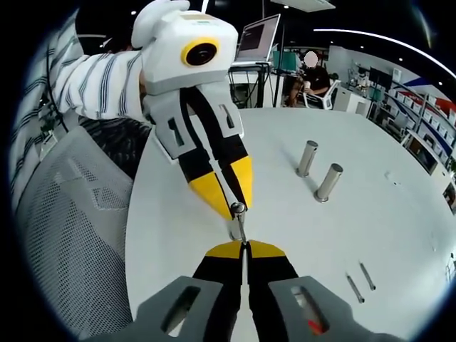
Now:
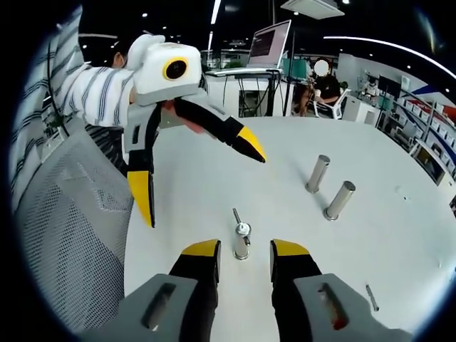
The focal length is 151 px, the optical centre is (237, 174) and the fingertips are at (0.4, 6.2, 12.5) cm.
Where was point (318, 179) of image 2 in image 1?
[307, 163]
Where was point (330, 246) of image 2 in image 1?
[321, 226]
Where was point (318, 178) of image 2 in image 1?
[307, 163]
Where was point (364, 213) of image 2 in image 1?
[353, 195]
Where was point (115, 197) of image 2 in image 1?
[116, 193]
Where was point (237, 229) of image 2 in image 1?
[232, 209]
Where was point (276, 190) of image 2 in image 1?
[267, 175]
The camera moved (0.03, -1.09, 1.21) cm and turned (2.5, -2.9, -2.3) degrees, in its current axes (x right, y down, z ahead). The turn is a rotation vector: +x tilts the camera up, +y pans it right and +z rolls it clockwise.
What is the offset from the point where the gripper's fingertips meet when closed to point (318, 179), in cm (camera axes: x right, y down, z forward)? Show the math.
Same point in image 1: (307, 163)
Lens distortion: small
Corrected for the turn = (307, 163) rotated by (-2.5, 2.9, 2.3) degrees = (317, 172)
Disparity in y = 172 - 179 = -7 px, too small to triangulate
Depth by eye ≈ 21.5 cm
Right of the camera ≈ 12.7 cm
Down from the camera ≈ 0.8 cm
Offset = (right, down, depth) - fingertips = (12.7, 0.8, 21.5) - (0.4, 6.2, 12.5) = (12.3, -5.4, 9.0) cm
Would the fingertips close on that exact spot? no
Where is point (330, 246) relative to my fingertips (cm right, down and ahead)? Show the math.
Same point in image 1: (321, 226)
Lens distortion: too large to triangulate
Depth by eye ≈ 15.6 cm
Right of the camera ≈ 12.2 cm
Down from the camera ≈ 9.5 cm
Offset = (right, down, depth) - fingertips = (12.2, 9.5, 15.6) - (0.4, 6.2, 12.5) = (11.8, 3.3, 3.1) cm
Would the fingertips close on that exact spot? no
